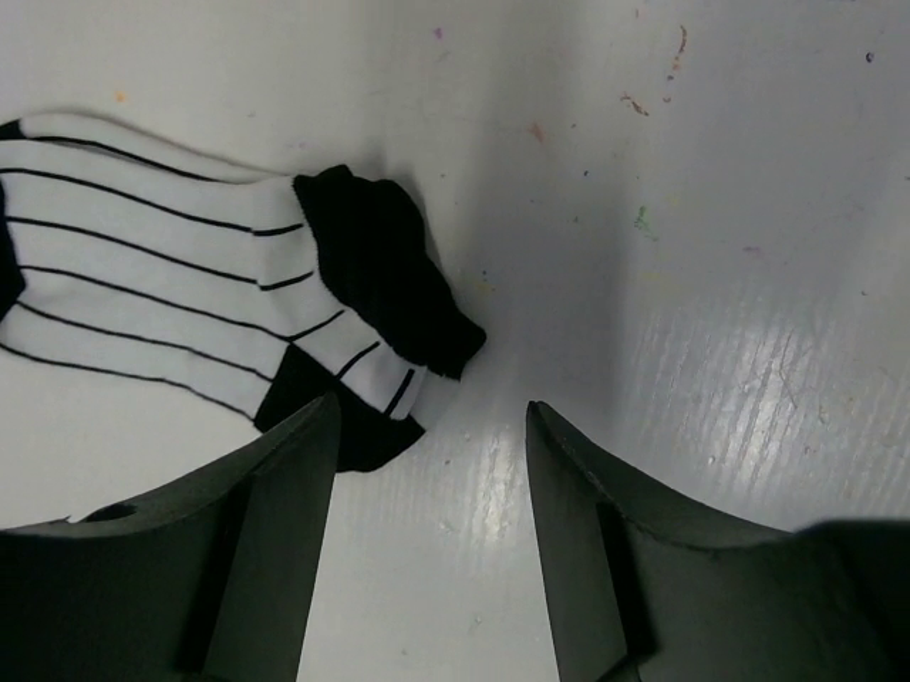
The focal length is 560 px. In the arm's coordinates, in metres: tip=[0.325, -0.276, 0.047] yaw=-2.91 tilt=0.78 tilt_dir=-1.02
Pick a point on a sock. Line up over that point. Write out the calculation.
Sock: at (258, 297)
Spot straight below the gripper: (464, 386)
Offset right in the image ≈ -0.069 m
Offset up in the image ≈ 0.027 m
Image right, in the arm's axes = (cos(yaw), sin(yaw)) = (cos(-2.91), sin(-2.91)) = (-0.973, -0.230)
Image up, in the arm's axes = (-sin(yaw), cos(yaw)) = (0.230, -0.973)
Move = offset right * image right + offset up * image up = -0.069 * (-0.973, -0.230) + 0.027 * (0.230, -0.973) = (0.073, -0.010) m
Goal = tip + move = (0.325, -0.276) + (0.073, -0.010) = (0.398, -0.286) m
Length of the move = sqrt(0.073^2 + (-0.010)^2) = 0.074 m
Lined up before the move (within 0.02 m)? 0.074 >= 0.02, so no
